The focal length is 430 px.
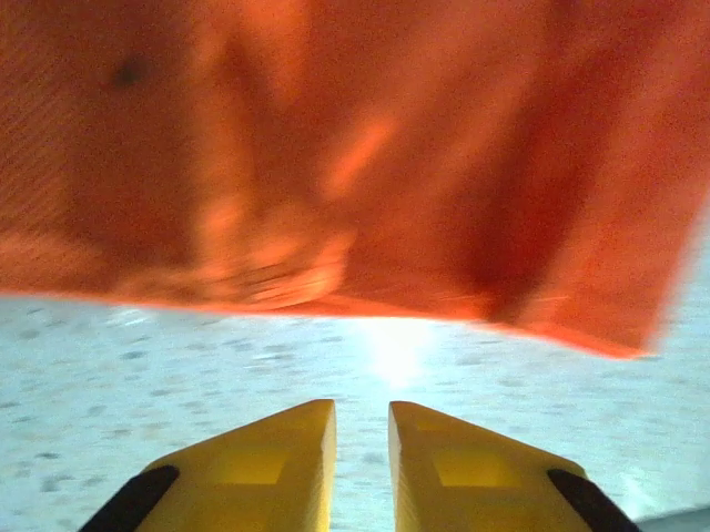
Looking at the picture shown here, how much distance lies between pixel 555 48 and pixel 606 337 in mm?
105

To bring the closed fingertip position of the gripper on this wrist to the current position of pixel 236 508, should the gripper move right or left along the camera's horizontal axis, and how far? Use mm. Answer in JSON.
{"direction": "left", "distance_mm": 17}

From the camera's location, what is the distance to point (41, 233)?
99 mm

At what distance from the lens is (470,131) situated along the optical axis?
119mm

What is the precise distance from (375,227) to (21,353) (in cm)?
9.7

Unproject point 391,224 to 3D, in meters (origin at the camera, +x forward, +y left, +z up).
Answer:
(0.121, -0.010, 0.011)

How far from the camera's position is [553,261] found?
143 millimetres

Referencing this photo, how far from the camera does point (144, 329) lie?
0.380ft

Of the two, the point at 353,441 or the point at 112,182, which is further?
the point at 353,441

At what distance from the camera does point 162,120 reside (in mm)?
98

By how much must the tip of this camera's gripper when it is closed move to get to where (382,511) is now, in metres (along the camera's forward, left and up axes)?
(0.072, -0.009, -0.061)

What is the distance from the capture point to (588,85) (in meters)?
0.125

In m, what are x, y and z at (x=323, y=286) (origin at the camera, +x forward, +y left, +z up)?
(0.123, 0.009, -0.006)

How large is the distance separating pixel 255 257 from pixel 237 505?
0.066m

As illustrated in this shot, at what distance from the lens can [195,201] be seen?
0.345ft

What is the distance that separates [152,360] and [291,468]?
72 mm

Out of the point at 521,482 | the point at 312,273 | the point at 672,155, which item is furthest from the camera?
the point at 672,155

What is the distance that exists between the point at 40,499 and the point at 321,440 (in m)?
0.107

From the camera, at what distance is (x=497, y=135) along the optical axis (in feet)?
0.403

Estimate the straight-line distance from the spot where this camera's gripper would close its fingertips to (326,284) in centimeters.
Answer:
4.3

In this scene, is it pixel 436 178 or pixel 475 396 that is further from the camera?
pixel 475 396

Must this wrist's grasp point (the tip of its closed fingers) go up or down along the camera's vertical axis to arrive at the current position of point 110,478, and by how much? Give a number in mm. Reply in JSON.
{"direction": "down", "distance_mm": 29}

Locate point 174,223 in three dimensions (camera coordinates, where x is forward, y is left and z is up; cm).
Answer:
(10.6, 4.4, 1.0)

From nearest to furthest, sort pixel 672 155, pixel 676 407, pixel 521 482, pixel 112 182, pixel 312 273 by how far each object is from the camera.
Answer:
1. pixel 521 482
2. pixel 112 182
3. pixel 312 273
4. pixel 672 155
5. pixel 676 407

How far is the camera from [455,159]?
0.394 ft

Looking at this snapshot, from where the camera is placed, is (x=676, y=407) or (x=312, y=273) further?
(x=676, y=407)

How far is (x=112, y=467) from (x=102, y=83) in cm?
10.6
